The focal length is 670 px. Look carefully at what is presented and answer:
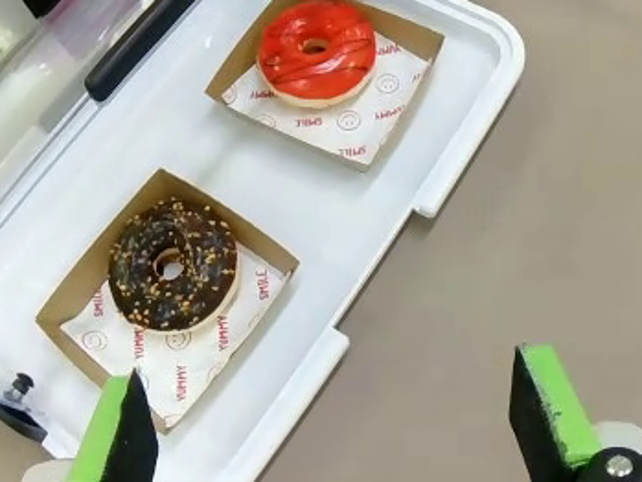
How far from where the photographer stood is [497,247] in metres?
0.46

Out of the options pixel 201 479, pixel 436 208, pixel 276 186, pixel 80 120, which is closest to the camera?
pixel 80 120

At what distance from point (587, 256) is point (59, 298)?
377 millimetres

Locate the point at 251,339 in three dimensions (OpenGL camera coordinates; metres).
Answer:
(-0.047, -0.067, -0.443)

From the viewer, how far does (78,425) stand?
1.393 ft

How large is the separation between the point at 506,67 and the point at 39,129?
1.127 ft

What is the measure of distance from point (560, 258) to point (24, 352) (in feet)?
1.29

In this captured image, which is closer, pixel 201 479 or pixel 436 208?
pixel 201 479

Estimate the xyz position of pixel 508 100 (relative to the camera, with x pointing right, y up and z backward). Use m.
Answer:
(0.148, 0.108, -0.500)

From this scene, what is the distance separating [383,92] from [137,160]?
0.20 meters

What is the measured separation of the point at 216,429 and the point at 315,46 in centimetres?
29.7

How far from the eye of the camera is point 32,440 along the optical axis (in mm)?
413

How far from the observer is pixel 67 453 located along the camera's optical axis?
1.347ft

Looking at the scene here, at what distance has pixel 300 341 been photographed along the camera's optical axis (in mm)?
439

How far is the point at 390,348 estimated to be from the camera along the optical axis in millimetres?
442

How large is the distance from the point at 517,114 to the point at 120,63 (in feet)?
1.04

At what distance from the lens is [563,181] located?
1.551ft

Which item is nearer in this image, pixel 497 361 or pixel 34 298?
pixel 497 361

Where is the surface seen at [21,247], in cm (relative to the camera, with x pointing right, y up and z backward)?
(-23.4, -0.9, -48.6)

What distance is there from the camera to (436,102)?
1.636 feet

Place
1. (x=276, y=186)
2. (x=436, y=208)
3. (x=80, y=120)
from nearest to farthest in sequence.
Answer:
(x=80, y=120)
(x=436, y=208)
(x=276, y=186)

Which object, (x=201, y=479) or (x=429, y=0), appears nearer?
(x=201, y=479)

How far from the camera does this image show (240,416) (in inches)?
16.70
